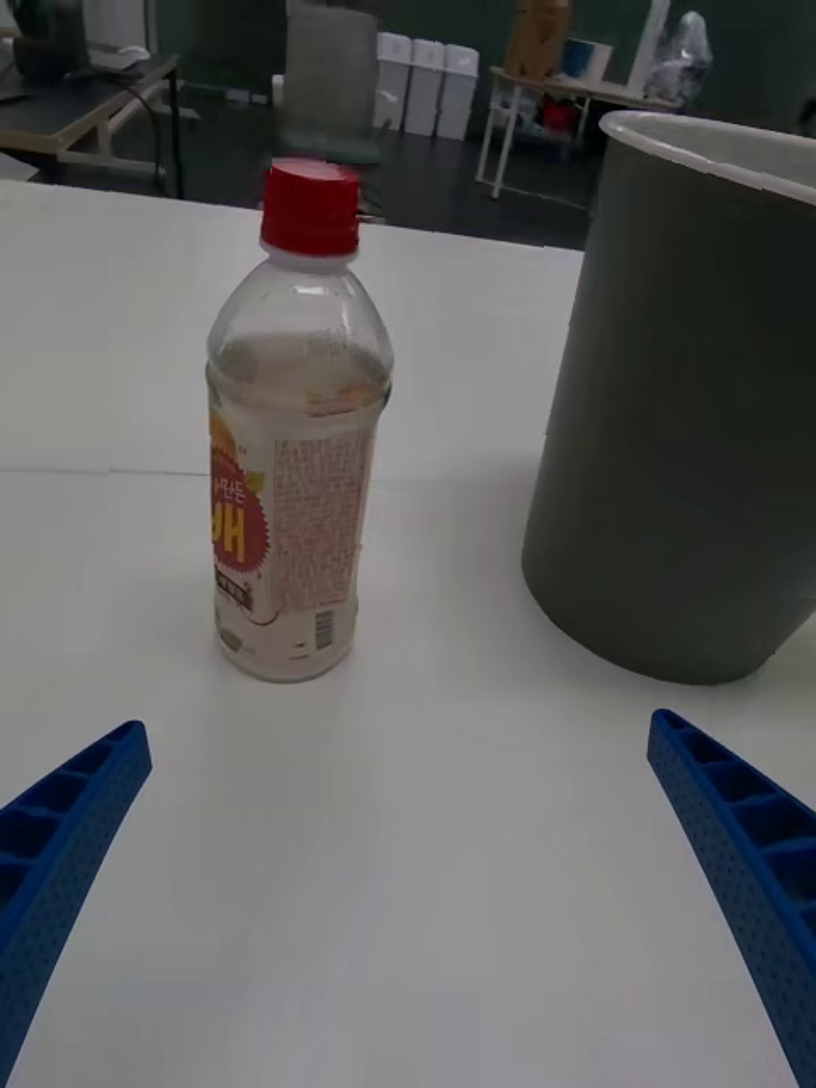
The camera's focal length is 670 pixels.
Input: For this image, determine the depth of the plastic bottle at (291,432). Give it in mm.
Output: 230 mm
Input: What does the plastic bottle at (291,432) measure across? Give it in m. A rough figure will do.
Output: 0.06 m
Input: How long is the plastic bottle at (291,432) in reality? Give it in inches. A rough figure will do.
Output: 8 in
